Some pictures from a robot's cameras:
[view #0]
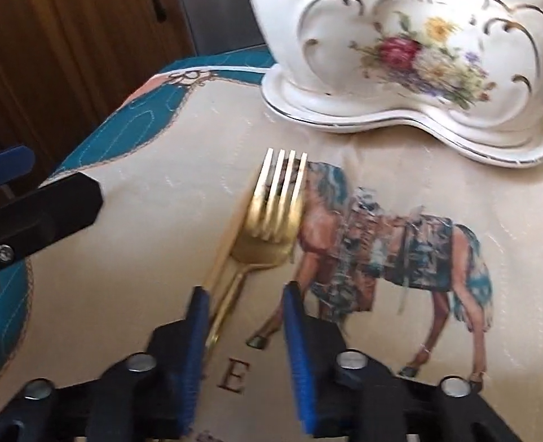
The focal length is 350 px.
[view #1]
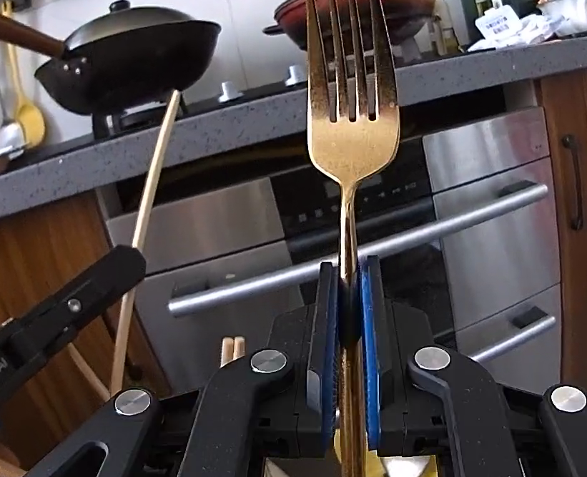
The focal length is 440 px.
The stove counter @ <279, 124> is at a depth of 45.5 cm.
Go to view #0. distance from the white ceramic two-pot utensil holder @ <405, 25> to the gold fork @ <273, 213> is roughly 10.9 cm
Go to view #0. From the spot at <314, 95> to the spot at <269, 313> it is 11.6 cm.
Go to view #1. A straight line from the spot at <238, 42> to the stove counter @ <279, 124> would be 63.4 cm long.
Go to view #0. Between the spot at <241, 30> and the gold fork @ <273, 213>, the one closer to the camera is the gold fork @ <273, 213>.
